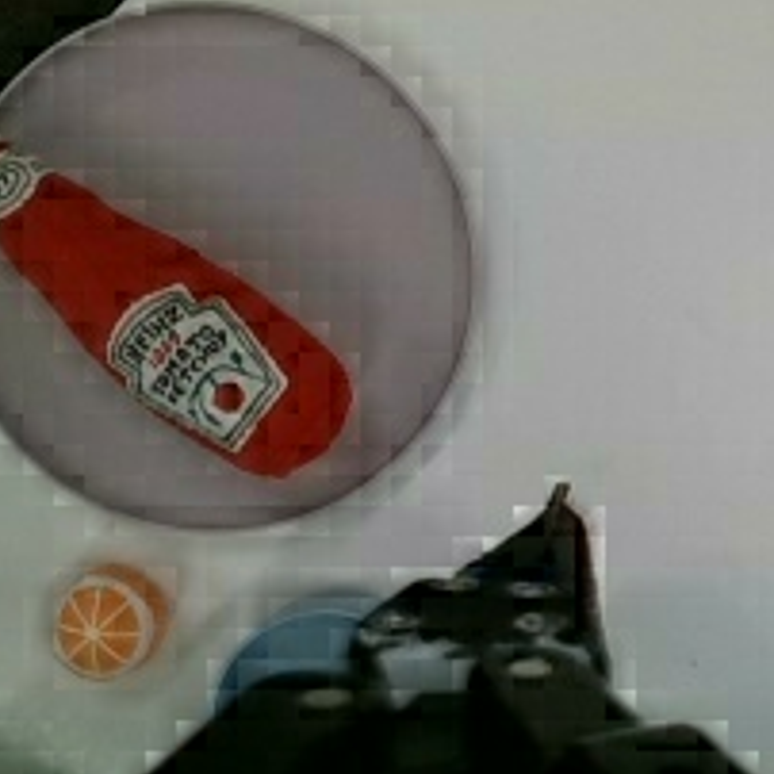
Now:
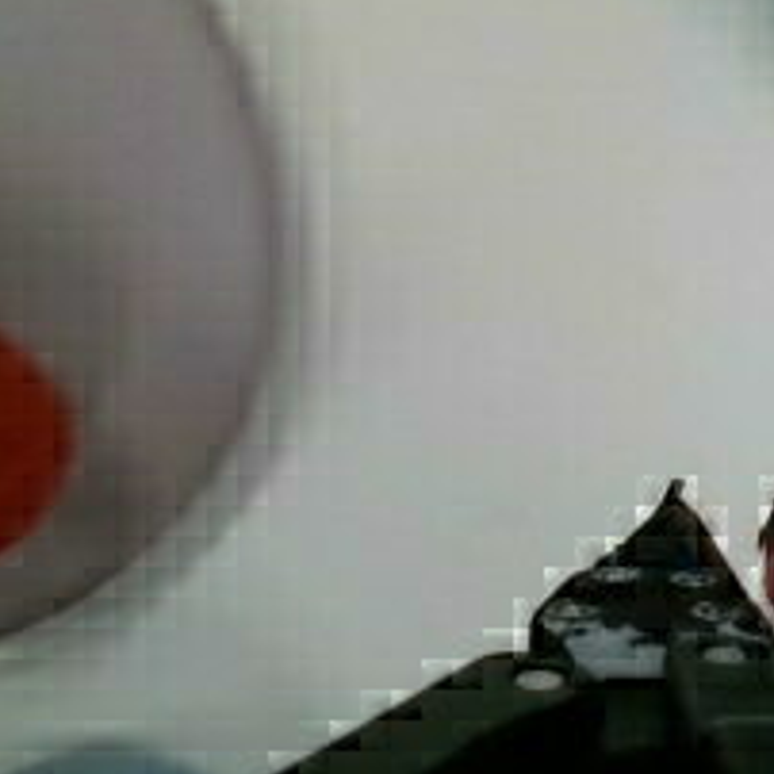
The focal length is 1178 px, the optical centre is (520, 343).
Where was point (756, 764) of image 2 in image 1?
on the gripper
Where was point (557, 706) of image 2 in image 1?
on the gripper
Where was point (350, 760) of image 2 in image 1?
on the gripper
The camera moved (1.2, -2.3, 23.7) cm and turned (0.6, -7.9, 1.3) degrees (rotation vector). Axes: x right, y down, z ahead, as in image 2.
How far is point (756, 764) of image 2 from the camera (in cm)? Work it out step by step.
Match in image 1: it moves with the camera, so can't triangulate
Estimated depth ≈ 7.8 cm
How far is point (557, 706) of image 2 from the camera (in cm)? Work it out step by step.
Match in image 1: it moves with the camera, so can't triangulate
Estimated depth ≈ 10.5 cm
